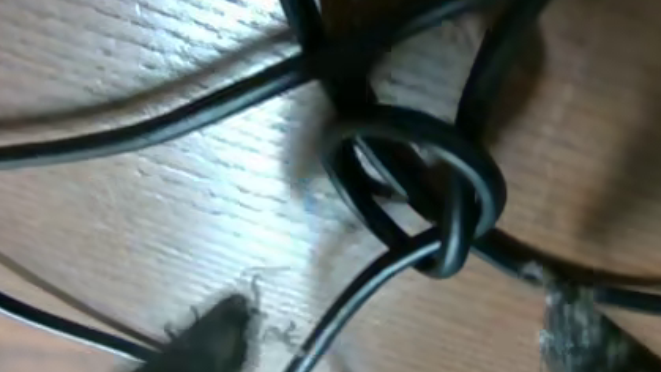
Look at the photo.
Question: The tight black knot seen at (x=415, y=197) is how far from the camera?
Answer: Its depth is about 0.096 meters.

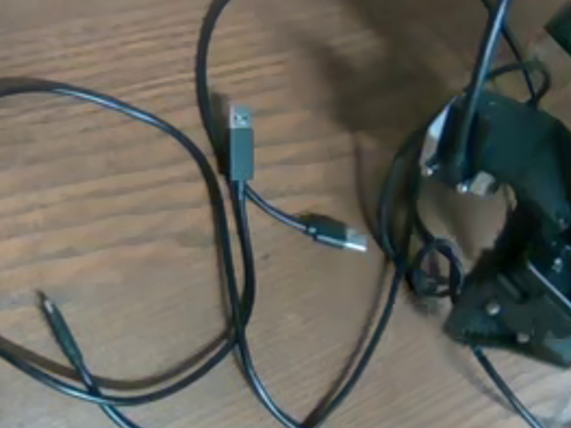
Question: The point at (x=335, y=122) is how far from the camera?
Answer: Its depth is about 0.436 meters.

